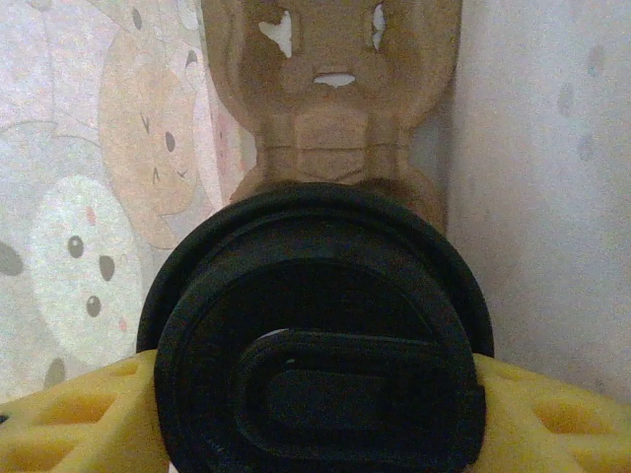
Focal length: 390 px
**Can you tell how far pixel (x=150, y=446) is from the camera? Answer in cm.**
7.8 cm

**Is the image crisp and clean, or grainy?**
The image is grainy, with visible noise and somewhat soft detail.

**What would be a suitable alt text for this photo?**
A yellow gripper holds a black-lidded cup near a brown molded cardboard carrier, with a cartoon animal print on the left.

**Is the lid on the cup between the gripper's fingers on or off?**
The lid is on the cup.

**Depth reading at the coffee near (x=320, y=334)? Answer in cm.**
7.7 cm

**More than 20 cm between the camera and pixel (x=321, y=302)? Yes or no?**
No

